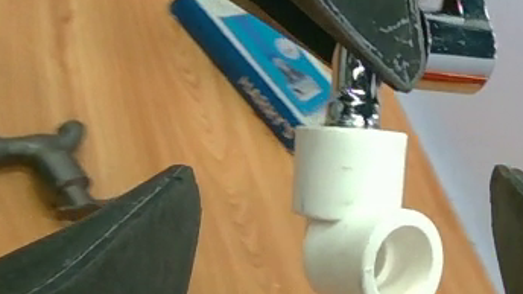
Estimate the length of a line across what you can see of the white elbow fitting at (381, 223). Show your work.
Actual size ~ 4.0 cm
Edge pixels: (307, 223), (434, 223)
Apparent size = 434 - 307 = 127 px
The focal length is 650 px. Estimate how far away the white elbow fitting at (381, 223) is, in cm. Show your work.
Distance from the camera = focal length * actual size / apparent size = 650 * 4.0 / 127 = 20.5 cm
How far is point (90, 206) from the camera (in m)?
0.406
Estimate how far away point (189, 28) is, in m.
0.647
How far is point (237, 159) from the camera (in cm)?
57.7
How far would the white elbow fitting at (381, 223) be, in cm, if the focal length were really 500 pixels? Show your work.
Distance from the camera = focal length * actual size / apparent size = 500 * 4.0 / 127 = 15.7 cm
